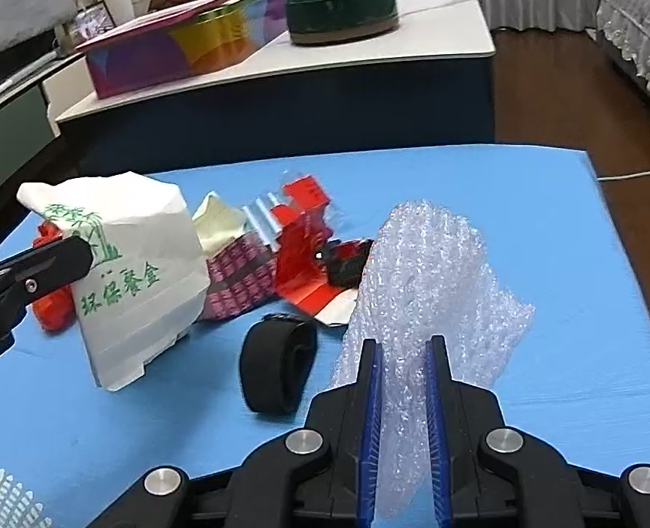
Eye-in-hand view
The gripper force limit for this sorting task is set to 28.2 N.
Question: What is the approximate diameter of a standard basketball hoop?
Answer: A standard basketball hoop has an inner diameter of approximately 45.7 centimetres, or 18 inches.

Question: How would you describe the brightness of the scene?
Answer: Evenly and adequately lit

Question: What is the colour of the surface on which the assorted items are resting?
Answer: Blue

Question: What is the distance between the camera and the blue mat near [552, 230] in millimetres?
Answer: 325

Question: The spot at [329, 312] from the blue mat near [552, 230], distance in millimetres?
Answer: 183

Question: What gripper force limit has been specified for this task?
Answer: 28.2 N

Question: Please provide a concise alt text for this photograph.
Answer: A black robotic gripper reaches towards bubble wrap on a table holding assorted packaging and a black roll.

